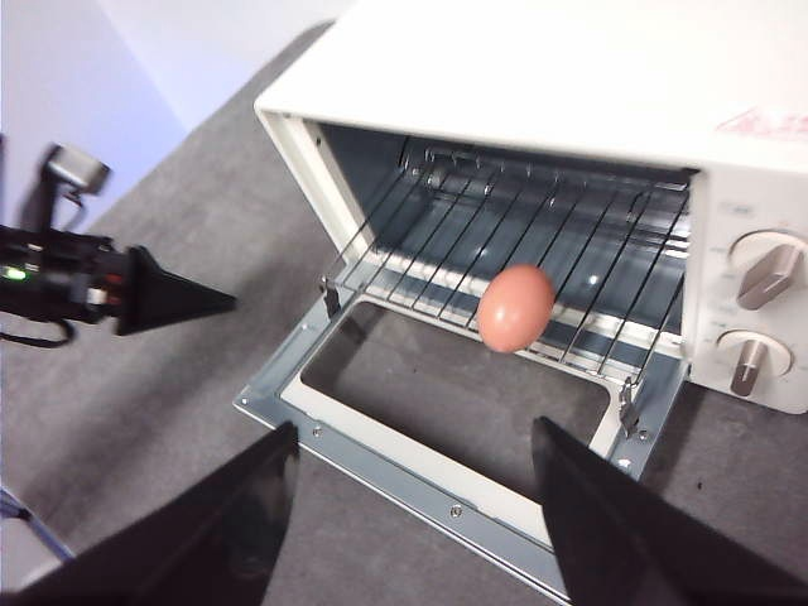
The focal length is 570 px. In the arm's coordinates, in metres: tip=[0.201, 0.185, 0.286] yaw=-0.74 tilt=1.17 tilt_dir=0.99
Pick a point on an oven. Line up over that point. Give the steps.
Oven: at (568, 133)
Where the gripper would land: below the picture
Error right in the picture ≈ 0.057 m
Error up in the picture ≈ 0.186 m
Picture right, in the arm's axes = (cos(yaw), sin(yaw)) = (cos(-0.74), sin(-0.74)) = (0.738, -0.674)
Picture up, in the arm's axes = (-sin(yaw), cos(yaw)) = (0.674, 0.738)
Move = error right · picture right + error up · picture up = 0.057 · (0.738, -0.674) + 0.186 · (0.674, 0.738) = (0.167, 0.099) m
New position = tip + move = (0.201, 0.185) + (0.167, 0.099) = (0.368, 0.284) m
Length of the move = √(0.167² + 0.099²) = 0.194 m
Lined up before moving (within 0.02 m)? 0.194 ≥ 0.02, so no
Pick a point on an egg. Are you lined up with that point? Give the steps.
Egg: at (514, 308)
Where the gripper would land: below the picture
Error right in the picture ≈ 0.007 m
Error up in the picture ≈ 0.178 m
Picture right, in the arm's axes = (cos(yaw), sin(yaw)) = (cos(-0.74), sin(-0.74)) = (0.738, -0.674)
Picture up, in the arm's axes = (-sin(yaw), cos(yaw)) = (0.674, 0.738)
Move = error right · picture right + error up · picture up = 0.007 · (0.738, -0.674) + 0.178 · (0.674, 0.738) = (0.125, 0.127) m
New position = tip + move = (0.201, 0.185) + (0.125, 0.127) = (0.326, 0.312) m
Length of the move = √(0.125² + 0.127²) = 0.178 m
Lined up (within 0.02 m)? 0.178 ≥ 0.02, so no
